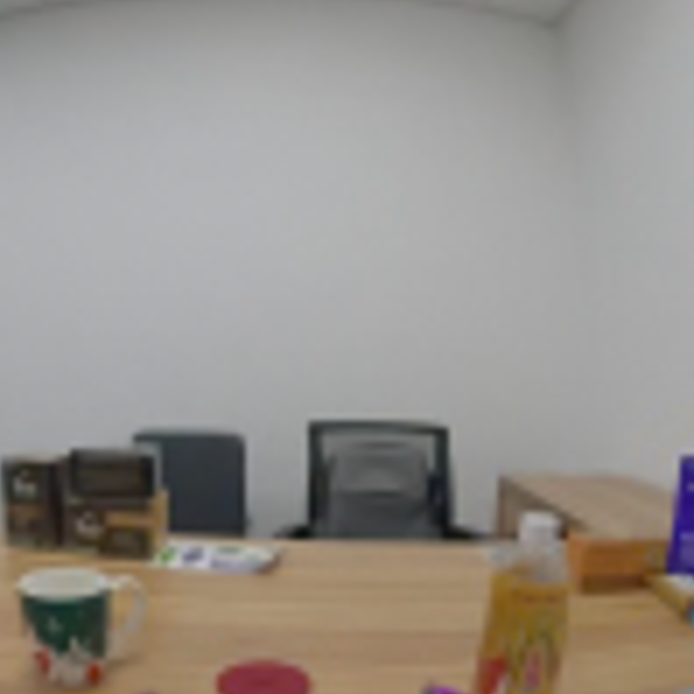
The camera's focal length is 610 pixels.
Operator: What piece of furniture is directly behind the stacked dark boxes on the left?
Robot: A dark chair
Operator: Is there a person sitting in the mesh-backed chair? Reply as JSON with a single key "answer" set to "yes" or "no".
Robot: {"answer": "no"}
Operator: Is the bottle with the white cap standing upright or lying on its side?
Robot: Standing upright
Operator: Which would the camera see as farther away: the small orange bottle at (522, 620) or the spot at pixel (543, 3)? Use a full sentence.
Robot: Of the small orange bottle at (522, 620) and the spot at pixel (543, 3), the more distant from the viewpoint is the spot at pixel (543, 3).
